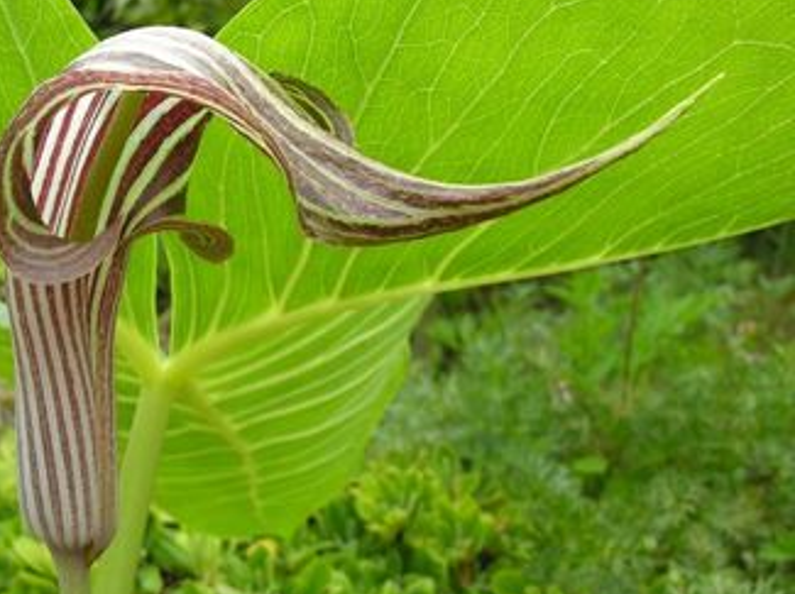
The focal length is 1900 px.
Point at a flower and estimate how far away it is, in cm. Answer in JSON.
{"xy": [138, 189], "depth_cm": 40.4}
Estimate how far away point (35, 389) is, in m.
0.404
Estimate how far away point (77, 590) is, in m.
0.415
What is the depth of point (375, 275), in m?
0.466
